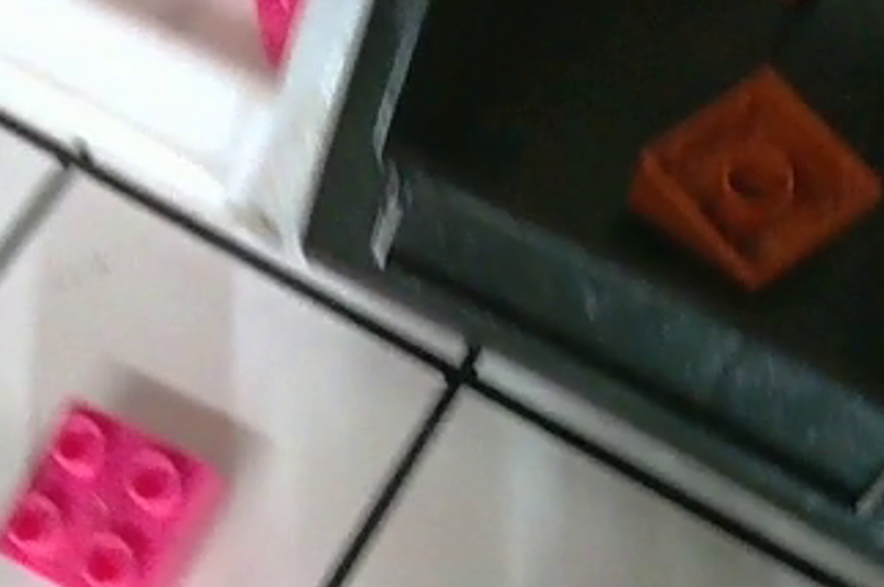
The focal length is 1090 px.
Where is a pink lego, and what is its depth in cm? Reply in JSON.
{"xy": [105, 508], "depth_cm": 19.6}
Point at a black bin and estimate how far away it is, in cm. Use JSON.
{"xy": [654, 294], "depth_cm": 17.6}
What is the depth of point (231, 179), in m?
0.200
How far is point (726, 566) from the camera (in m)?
0.202
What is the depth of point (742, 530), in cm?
20.4
